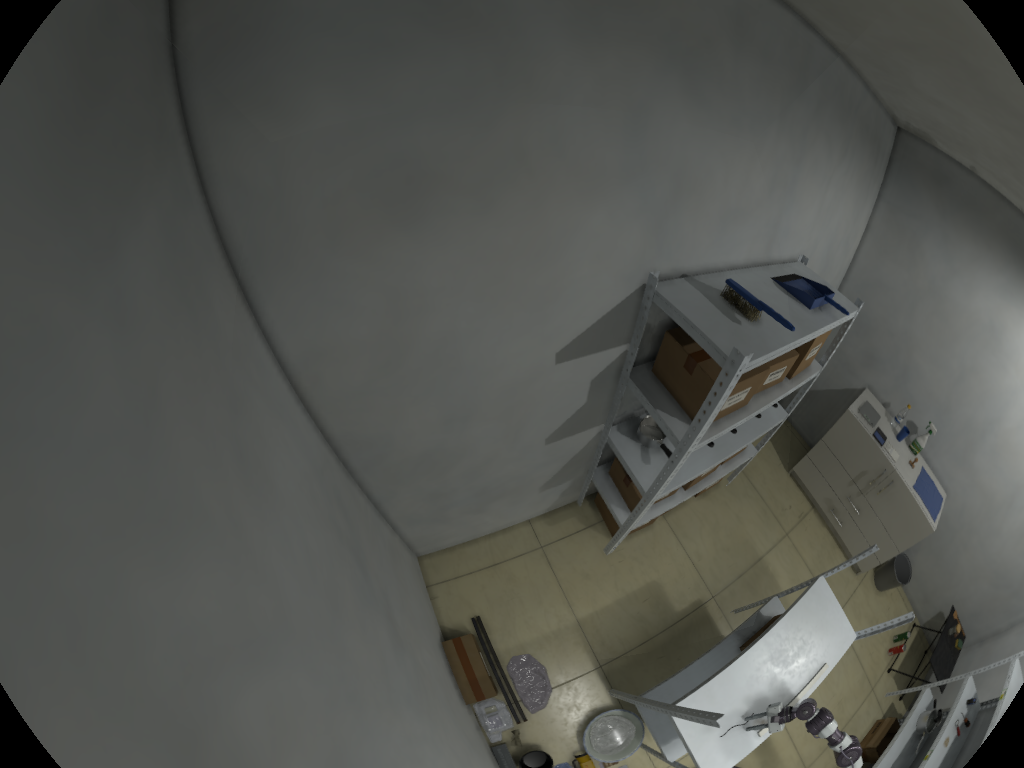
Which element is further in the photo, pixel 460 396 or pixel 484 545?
pixel 484 545

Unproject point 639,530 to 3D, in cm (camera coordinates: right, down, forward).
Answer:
(79.7, 91.6, 200.9)

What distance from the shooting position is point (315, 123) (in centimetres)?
43.5

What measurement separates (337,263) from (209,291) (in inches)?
10.74

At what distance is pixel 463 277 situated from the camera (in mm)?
792

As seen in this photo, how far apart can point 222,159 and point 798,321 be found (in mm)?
1588

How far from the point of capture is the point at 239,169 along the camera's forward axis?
0.422 m

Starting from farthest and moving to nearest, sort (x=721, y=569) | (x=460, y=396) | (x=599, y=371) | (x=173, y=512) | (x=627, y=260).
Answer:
(x=721, y=569) > (x=599, y=371) > (x=460, y=396) > (x=627, y=260) > (x=173, y=512)

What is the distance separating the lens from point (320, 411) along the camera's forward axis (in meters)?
0.891

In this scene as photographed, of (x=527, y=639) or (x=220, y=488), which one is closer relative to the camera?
(x=220, y=488)

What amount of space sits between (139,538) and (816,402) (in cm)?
353.8

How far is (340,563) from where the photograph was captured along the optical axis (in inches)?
28.51

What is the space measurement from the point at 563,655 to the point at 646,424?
4.306ft

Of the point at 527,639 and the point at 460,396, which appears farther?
the point at 527,639

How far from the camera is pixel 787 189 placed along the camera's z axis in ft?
3.090

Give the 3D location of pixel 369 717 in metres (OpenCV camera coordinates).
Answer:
(-0.276, 0.646, 0.436)

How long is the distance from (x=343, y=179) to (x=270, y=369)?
0.438m

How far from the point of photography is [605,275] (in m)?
0.949

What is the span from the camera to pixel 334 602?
0.589 meters

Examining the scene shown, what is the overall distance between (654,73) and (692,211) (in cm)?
44.3

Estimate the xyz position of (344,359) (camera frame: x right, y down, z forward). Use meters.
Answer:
(-0.413, -0.060, 0.813)

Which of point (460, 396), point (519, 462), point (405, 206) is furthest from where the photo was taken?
point (519, 462)

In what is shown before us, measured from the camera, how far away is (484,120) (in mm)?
550
